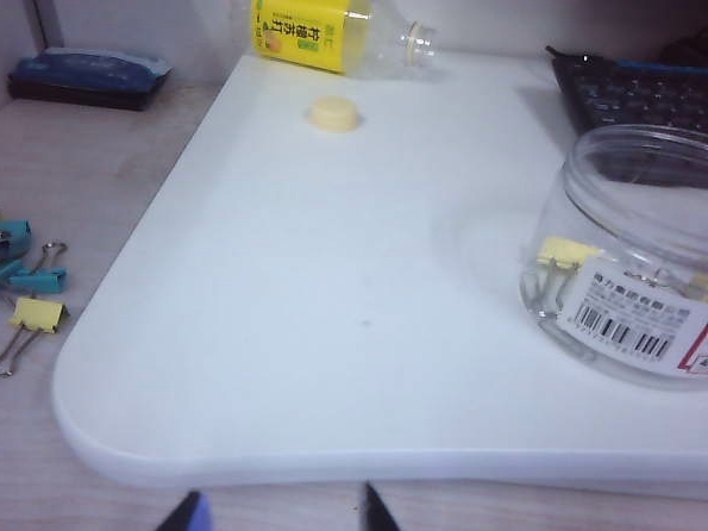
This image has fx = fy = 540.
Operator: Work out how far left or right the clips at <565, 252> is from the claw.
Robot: Right by 9.7 centimetres
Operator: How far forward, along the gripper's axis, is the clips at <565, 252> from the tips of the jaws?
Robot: 12.7 centimetres
